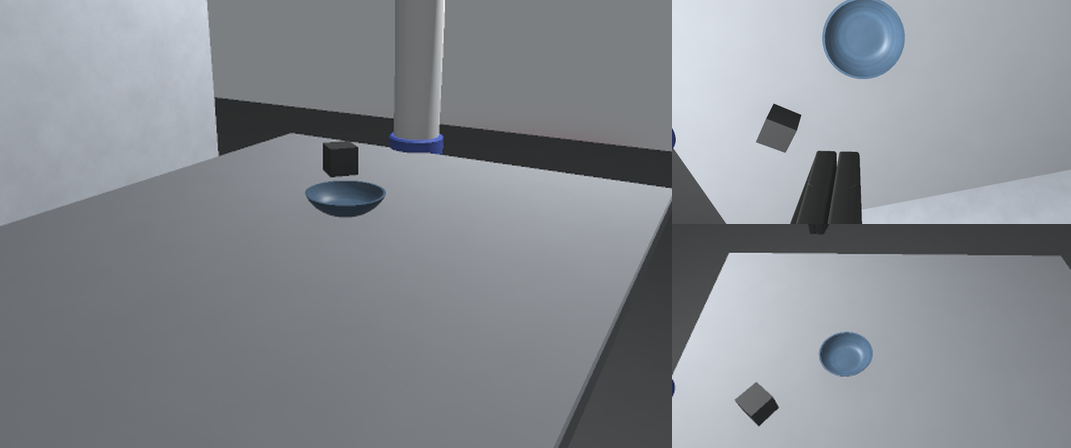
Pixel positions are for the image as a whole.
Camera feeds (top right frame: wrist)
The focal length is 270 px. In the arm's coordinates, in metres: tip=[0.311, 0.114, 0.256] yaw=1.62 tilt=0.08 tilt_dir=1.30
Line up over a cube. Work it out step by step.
Cube: pixel (779, 128)
Where the gripper would land: (843, 28)
Gap right in the picture ≈ -0.084 m
Gap up in the picture ≈ -0.119 m
Picture right, in the arm's axes = (cos(yaw), sin(yaw)) = (cos(1.62), sin(1.62)) = (-0.049, 0.999)
Picture up, in the arm's axes = (-sin(yaw), cos(yaw)) = (-0.999, -0.049)
Move = gap right · picture right + gap up · picture up = -0.084 · (-0.049, 0.999) + (-0.119) · (-0.999, -0.049) = (0.123, -0.078) m
New position = tip + move = (0.311, 0.114) + (0.123, -0.078) = (0.434, 0.036) m
Length of the move = √(0.123² + (-0.078)²) = 0.146 m
Already lined up (within 0.02 m)? 0.146 ≥ 0.02, so no
